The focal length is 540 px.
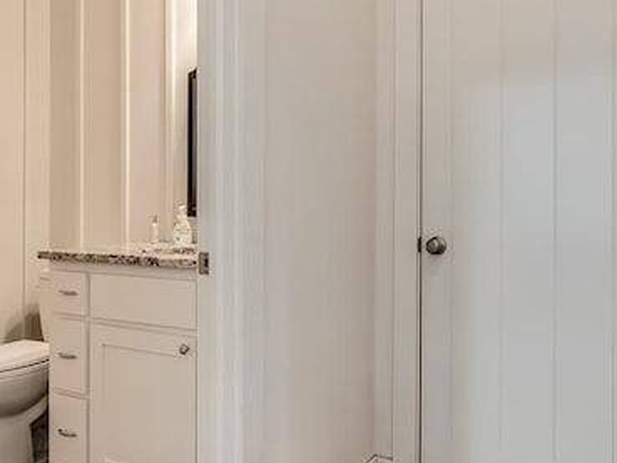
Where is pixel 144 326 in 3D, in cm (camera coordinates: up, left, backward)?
(-29, 50, -175)

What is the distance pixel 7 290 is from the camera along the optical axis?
2781mm

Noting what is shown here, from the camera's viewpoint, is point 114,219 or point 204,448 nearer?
point 204,448

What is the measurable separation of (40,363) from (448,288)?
1587mm

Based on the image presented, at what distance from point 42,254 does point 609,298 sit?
1910 millimetres

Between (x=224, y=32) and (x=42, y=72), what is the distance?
6.57 ft

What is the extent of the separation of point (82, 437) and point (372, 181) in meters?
1.32

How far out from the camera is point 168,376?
5.59 ft

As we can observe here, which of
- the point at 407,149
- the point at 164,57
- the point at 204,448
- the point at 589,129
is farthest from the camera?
the point at 164,57

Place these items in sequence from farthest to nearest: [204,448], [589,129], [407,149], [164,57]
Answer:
[164,57]
[407,149]
[589,129]
[204,448]

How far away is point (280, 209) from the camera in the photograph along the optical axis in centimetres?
148

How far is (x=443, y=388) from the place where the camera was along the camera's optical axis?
1.89 meters

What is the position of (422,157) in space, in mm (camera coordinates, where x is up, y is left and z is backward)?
(268, -417, -1912)

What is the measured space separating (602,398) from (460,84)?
1.14 m

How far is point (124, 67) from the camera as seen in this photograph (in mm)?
2651

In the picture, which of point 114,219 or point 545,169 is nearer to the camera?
point 545,169

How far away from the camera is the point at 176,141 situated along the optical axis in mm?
2523

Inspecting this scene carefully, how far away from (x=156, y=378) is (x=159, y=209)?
1034mm

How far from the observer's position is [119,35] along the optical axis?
2.67m

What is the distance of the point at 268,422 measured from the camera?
1.44m

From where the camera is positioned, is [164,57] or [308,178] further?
[164,57]

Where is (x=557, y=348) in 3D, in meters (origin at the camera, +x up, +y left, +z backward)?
(-0.38, -0.81, -1.67)

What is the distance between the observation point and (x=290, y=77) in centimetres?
152
